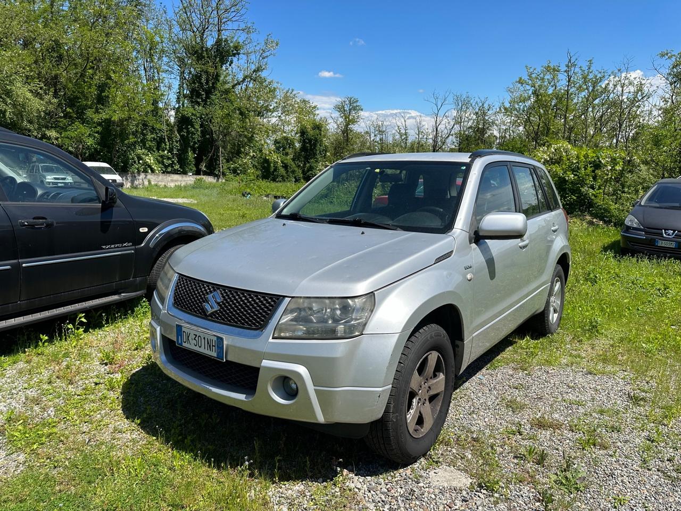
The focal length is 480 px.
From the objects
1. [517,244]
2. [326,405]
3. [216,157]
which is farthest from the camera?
[216,157]

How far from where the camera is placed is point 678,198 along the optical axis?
9.36 metres

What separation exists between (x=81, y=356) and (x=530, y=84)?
2468 cm

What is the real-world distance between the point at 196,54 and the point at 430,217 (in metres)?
33.9

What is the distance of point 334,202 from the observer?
4.11m

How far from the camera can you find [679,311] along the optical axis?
6055 millimetres

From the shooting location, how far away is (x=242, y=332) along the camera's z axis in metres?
2.57

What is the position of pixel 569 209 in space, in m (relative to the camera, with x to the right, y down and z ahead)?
(7.12, -1.42, 15.07)

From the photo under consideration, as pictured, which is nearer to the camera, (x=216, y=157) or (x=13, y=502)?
(x=13, y=502)

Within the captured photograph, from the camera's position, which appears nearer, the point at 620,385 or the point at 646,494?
the point at 646,494

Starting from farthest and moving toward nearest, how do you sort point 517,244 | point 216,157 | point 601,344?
1. point 216,157
2. point 601,344
3. point 517,244

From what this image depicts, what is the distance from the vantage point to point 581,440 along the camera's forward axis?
3.23 meters

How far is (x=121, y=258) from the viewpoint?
4.86 meters

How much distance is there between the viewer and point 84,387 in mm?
3809

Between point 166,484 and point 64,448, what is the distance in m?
0.85

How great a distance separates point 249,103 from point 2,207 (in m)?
33.4

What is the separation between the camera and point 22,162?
4.26m

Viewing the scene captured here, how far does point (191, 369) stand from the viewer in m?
2.89

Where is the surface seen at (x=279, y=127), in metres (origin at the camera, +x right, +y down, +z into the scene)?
(-5.01, -10.52, 39.78)

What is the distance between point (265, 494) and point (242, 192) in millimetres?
21224

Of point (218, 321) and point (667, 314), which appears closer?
point (218, 321)

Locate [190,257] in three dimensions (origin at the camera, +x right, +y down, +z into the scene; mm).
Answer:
(-960, 12, 3102)

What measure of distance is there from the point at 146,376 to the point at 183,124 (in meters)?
31.7
